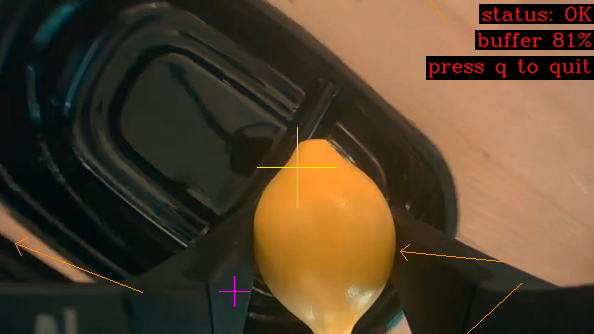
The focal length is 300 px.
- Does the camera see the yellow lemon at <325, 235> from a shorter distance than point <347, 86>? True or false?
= true
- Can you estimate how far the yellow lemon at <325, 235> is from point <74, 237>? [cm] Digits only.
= 14.7
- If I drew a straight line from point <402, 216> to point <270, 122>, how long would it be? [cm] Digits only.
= 10.8
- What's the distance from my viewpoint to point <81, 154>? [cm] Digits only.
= 18.1
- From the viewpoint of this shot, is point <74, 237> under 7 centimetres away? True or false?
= false
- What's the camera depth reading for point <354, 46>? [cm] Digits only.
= 17.0
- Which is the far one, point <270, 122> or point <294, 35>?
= point <270, 122>
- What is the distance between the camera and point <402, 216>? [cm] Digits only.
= 8.8
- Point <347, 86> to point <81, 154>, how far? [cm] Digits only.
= 16.4
